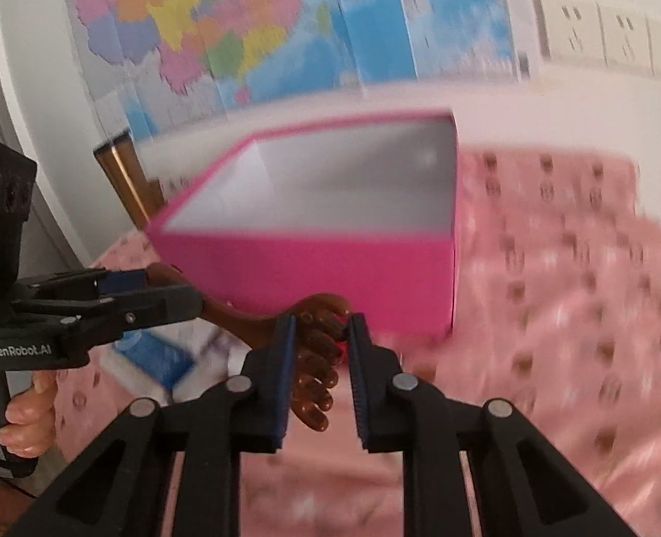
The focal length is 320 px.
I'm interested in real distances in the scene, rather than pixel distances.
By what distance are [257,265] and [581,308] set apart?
0.280 meters

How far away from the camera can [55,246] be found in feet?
3.433

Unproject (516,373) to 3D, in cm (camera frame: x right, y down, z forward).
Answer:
(13.6, 7.9, 19.6)

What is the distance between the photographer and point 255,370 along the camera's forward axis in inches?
3.49

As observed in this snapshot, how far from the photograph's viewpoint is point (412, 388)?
7.9cm

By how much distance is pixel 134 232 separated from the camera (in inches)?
21.41

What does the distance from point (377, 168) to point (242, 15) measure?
1.014 feet

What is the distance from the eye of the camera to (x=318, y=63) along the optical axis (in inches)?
14.44

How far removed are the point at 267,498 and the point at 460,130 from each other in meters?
0.439

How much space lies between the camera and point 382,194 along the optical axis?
16.36 inches

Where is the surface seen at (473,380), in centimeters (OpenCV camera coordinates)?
(10.3, 8.2, 20.4)

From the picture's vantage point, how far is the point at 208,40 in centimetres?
38.3

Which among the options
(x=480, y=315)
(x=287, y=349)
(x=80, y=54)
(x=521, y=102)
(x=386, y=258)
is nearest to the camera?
(x=287, y=349)

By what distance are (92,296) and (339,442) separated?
0.185 meters

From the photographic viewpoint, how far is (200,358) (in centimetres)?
26.3

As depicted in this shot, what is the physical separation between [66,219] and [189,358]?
4.586 feet

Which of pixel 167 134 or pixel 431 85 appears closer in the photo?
pixel 431 85

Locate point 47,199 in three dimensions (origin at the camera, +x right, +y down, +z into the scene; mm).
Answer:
(-1266, -278, 972)

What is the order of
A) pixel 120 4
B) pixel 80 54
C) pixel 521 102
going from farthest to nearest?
1. pixel 80 54
2. pixel 120 4
3. pixel 521 102

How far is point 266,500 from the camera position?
0.166 metres

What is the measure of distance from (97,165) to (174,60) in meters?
0.532

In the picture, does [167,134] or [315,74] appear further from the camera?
[167,134]

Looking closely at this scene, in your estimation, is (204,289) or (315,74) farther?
(315,74)
